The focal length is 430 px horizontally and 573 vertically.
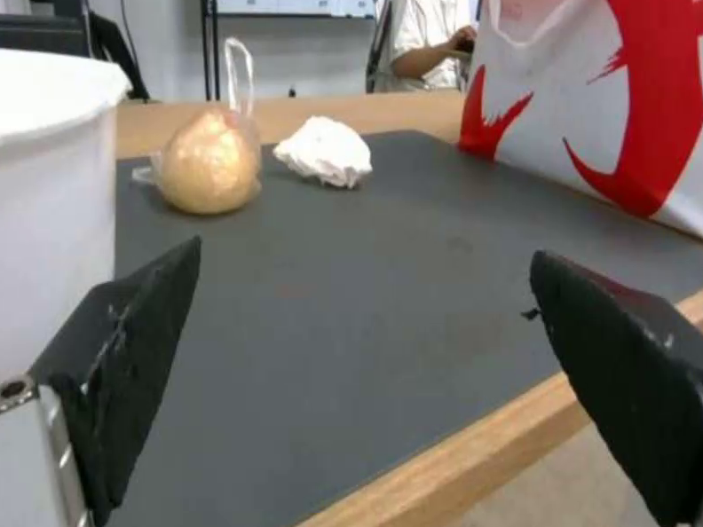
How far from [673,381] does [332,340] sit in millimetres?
182

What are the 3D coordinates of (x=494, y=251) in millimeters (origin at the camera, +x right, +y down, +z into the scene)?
(115, -7, 354)

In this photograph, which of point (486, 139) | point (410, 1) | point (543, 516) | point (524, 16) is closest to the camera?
point (524, 16)

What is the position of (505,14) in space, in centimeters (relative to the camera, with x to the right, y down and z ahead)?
(15.8, -19.2, 45.1)

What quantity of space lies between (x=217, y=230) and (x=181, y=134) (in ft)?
0.224

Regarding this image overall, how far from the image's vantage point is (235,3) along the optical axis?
2582 mm

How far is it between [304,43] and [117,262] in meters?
3.020

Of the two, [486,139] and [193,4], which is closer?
[486,139]

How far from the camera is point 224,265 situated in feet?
0.973

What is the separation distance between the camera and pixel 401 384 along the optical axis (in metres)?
0.225

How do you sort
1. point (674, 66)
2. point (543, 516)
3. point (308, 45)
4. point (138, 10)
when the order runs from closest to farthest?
point (674, 66) → point (543, 516) → point (138, 10) → point (308, 45)

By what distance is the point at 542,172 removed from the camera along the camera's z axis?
491 millimetres

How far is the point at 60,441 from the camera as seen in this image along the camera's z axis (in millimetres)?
70

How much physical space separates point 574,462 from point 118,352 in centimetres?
136.4

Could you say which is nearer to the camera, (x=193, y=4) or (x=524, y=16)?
(x=524, y=16)

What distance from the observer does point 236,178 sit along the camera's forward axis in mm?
353

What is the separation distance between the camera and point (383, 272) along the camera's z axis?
0.312 metres

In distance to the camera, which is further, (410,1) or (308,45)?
(308,45)

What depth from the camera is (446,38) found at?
2.160 metres

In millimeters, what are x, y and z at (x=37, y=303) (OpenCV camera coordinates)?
(-145, 14, 190)

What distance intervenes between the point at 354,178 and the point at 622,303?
13.37 inches

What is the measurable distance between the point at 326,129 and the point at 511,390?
0.283 m

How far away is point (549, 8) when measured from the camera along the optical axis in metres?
0.411
